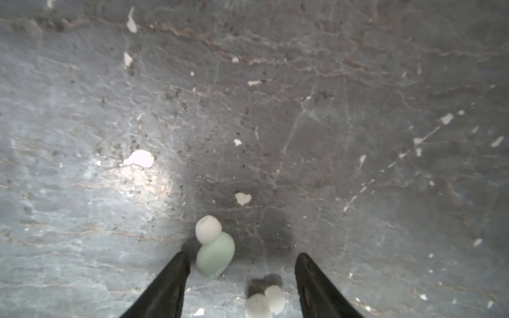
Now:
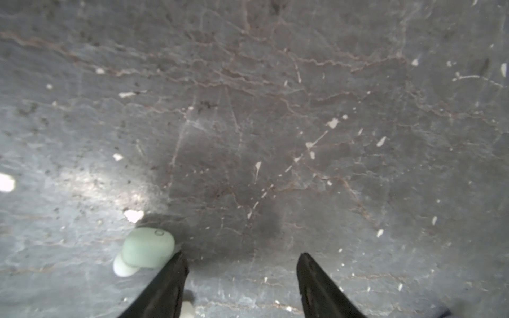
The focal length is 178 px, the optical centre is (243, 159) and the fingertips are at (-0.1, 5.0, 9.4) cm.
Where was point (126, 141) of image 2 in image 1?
[247, 127]
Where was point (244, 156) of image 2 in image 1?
[350, 149]
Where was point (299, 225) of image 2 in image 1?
[393, 224]
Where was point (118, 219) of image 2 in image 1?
[229, 200]
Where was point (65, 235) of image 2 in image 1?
[185, 210]
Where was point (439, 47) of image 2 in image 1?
out of view
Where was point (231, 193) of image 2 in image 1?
[332, 185]
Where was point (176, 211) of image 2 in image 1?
[279, 198]
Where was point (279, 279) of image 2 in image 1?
[363, 277]
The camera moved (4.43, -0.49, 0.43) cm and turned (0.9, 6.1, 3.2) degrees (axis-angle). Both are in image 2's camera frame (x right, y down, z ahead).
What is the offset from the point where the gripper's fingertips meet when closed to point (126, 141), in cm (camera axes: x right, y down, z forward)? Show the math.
Match in image 1: (247, 127)
Lens distortion: small
Without the rotation = (247, 127) rotated by (-0.9, -6.1, -3.2) degrees = (226, 130)
Parallax in x = 226 - 126 = 100 px
Pixels from centre = 226 - 243 = -17 px
Depth = (focal length * move right - pixels from centre * move ahead) / parallax = (178 * 4.43 - (-17) * 0.43) / 100 = (788.54 - (-7.31)) / 100 = 795.85 / 100 = 8.0 cm
Right of the camera = (x - centre x) * depth / focal length = (126 - 243) * 8.0 / 178 = -5.3 cm
Down from the camera = (y - centre y) * depth / focal length = (141 - 159) * 8.0 / 178 = -0.8 cm
From the fingertips = (right, down, depth) - fingertips = (-5.3, -0.8, 8.0) - (-0.1, 5.0, 9.4) = (-5.2, -5.8, -1.4) cm
If I closed now, would that point be between the fingertips? no
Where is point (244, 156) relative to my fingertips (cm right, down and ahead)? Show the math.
Match in image 1: (350, 149)
Lens distortion: small
Without the rotation = (350, 149) rotated by (-0.9, -6.1, -3.2) degrees = (325, 147)
Parallax in x = 325 - 244 = 81 px
Pixels from centre = 325 - 243 = 82 px
Depth = (focal length * move right - pixels from centre * move ahead) / parallax = (178 * 4.43 - 82 * 0.43) / 81 = (788.54 - 35.26) / 81 = 753.28 / 81 = 9.3 cm
Right of the camera = (x - centre x) * depth / focal length = (244 - 243) * 9.3 / 178 = 0.1 cm
Down from the camera = (y - centre y) * depth / focal length = (156 - 159) * 9.3 / 178 = -0.2 cm
From the fingertips = (right, down, depth) - fingertips = (0.1, -0.2, 9.3) - (-0.1, 5.0, 9.4) = (0.2, -5.2, -0.1) cm
If I closed now, would that point be between the fingertips? no
